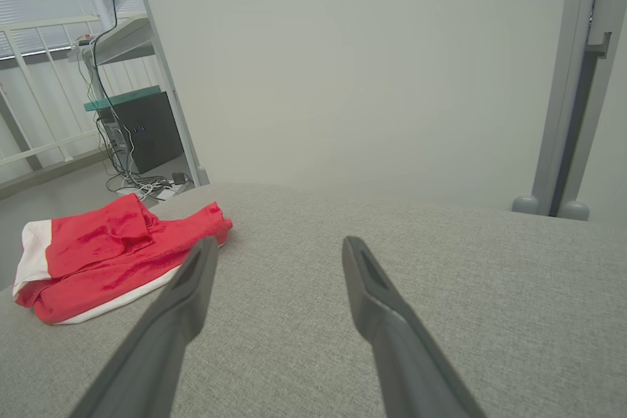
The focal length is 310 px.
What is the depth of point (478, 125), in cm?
56.1
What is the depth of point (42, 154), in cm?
252.2
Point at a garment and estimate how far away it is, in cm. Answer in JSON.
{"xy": [102, 255], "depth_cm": 35.3}
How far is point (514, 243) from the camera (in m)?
0.26
